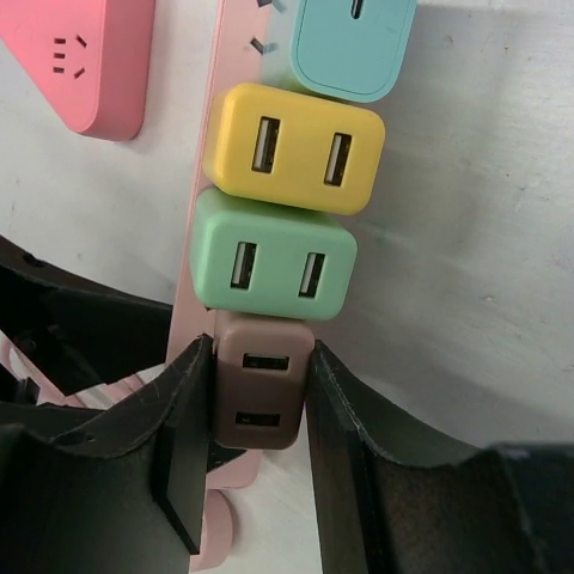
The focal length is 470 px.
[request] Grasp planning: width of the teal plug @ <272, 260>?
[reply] 2.8 cm.
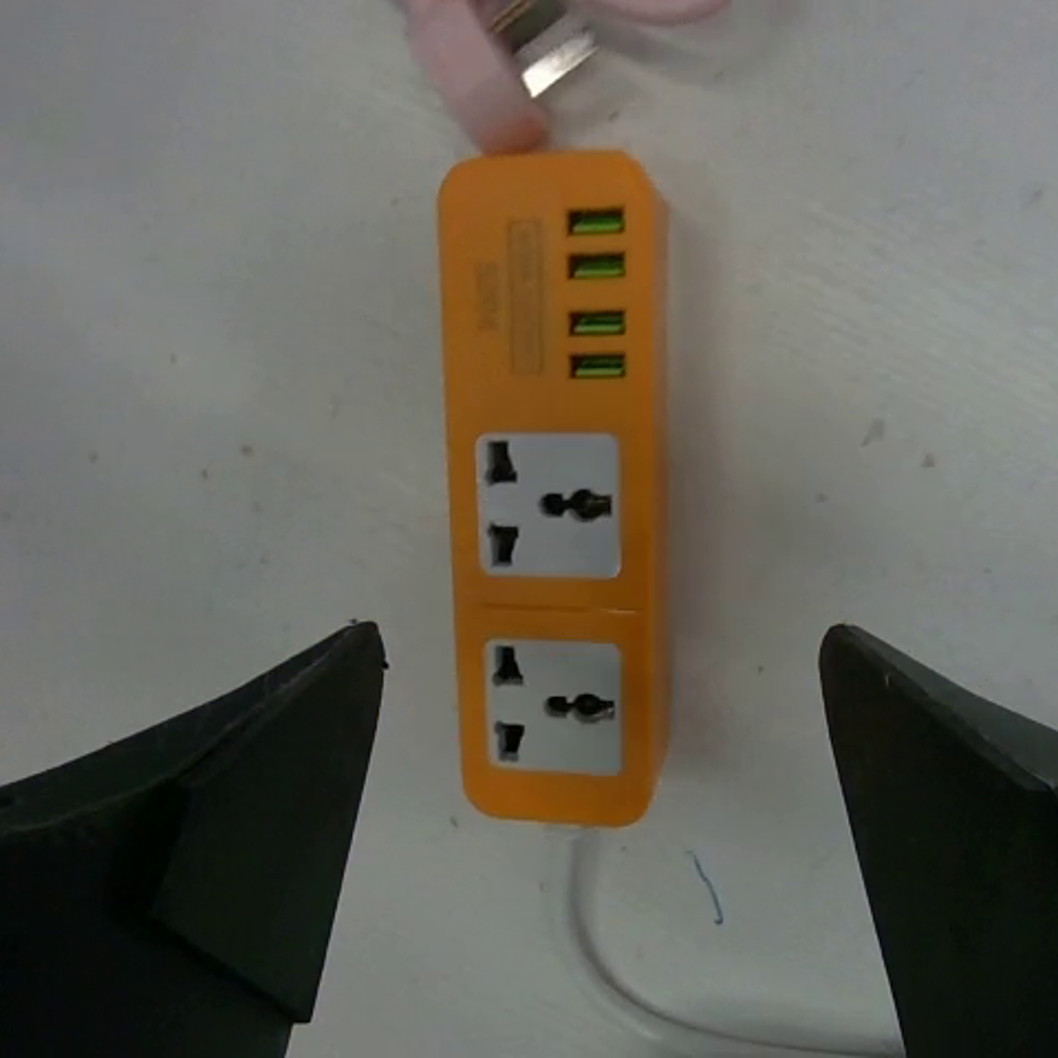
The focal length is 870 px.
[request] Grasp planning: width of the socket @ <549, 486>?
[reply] 3.3 cm.
